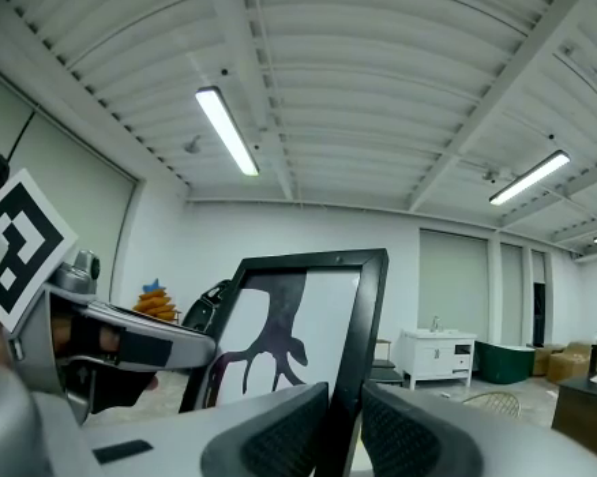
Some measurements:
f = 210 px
> is the point at [202, 195] nearer to camera compared to the point at [445, 281]
Answer yes or no.
No.
> Depth-wise, the point at [183, 228] or the point at [420, 101]: which comes first?
point at [420, 101]
> depth of the point at [337, 192]
(Unit: metres)
3.19
> Find out if the point at [181, 154] is farther than 4 meters from the camera
Answer yes or no.
No.
